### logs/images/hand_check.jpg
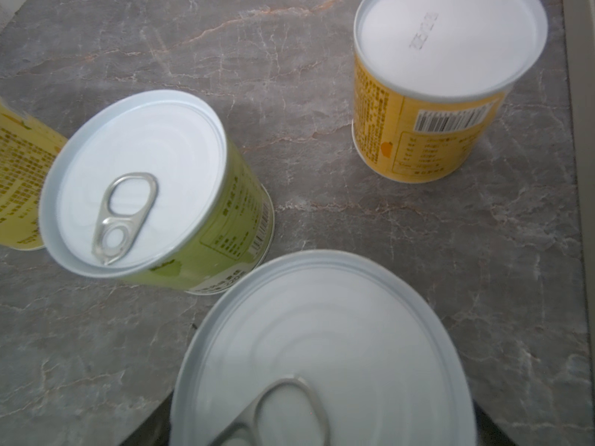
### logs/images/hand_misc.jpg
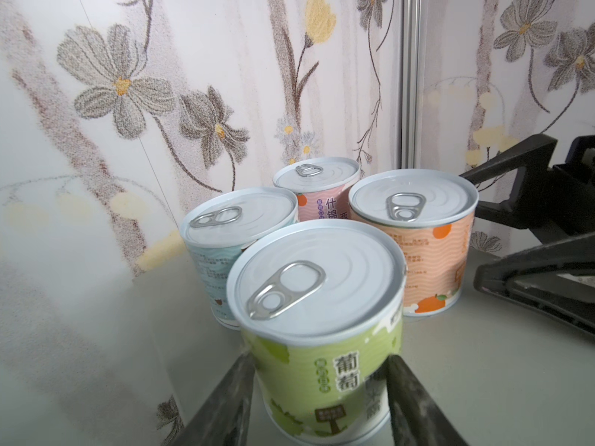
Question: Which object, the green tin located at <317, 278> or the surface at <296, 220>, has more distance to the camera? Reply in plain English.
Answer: Comparing the surface at <296, 220> and the green tin located at <317, 278>, the more distant object is the surface at <296, 220>.

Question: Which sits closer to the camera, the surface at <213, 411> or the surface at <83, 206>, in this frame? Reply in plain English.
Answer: The surface at <213, 411> and the surface at <83, 206> differ in depth, and the closer of them is the surface at <213, 411>.

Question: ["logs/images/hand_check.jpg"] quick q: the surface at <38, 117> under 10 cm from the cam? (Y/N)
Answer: N

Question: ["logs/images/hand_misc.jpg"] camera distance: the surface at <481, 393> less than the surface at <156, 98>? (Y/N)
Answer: Y

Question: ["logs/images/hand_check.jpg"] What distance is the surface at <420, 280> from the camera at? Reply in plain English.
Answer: Judging by eye, the surface at <420, 280> is 12.5 cm from the camera.

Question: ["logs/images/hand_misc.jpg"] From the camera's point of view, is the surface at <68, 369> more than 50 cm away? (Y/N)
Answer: N

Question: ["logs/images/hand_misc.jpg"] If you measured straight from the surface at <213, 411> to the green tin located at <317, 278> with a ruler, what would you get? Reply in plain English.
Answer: A straight line from the surface at <213, 411> to the green tin located at <317, 278> would be 5.1 cm long.

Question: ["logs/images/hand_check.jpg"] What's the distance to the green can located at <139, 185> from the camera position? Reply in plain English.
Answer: The estimated depth of the green can located at <139, 185> from the camera is 10.2 cm.

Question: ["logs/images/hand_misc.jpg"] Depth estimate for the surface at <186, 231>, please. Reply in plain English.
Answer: The surface at <186, 231> appears at a camera distance of 15.7 cm.

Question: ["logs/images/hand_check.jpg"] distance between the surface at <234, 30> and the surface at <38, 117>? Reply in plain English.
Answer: The real-world distance between the surface at <234, 30> and the surface at <38, 117> is approximately 17.2 cm.

